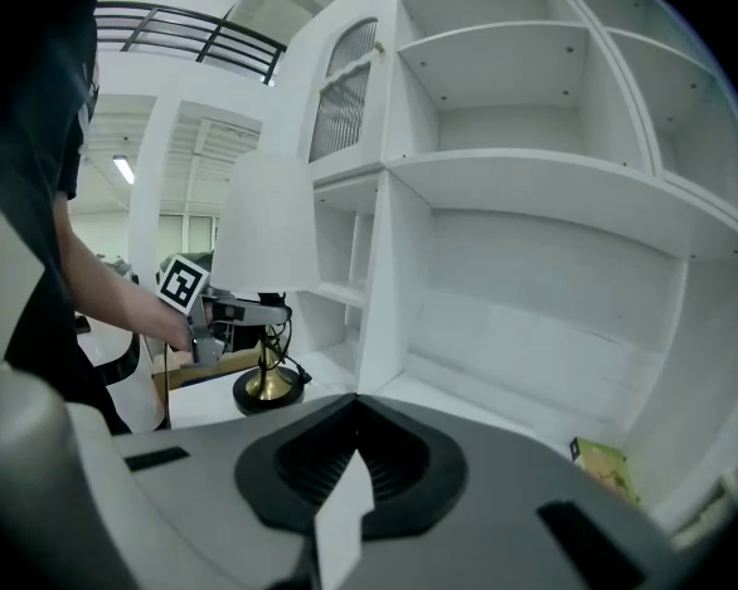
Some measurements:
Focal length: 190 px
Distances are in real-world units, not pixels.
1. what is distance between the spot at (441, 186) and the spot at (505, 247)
In the real scene, the spot at (441, 186) and the spot at (505, 247) are separated by 21.5 centimeters, point to point.
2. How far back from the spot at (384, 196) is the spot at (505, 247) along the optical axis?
Along the depth axis, the spot at (505, 247) lies beyond the spot at (384, 196) by 8.0 centimeters.
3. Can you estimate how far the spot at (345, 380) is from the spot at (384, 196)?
distance from the spot at (384, 196) to the spot at (345, 380) is roughly 45.4 centimeters
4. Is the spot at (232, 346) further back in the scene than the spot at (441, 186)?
No
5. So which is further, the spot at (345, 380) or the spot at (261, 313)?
Between the spot at (261, 313) and the spot at (345, 380), the one that lies farther from the camera is the spot at (345, 380).
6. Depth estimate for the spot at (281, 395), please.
The distance between the lens and the spot at (281, 395) is 28.5 centimeters.
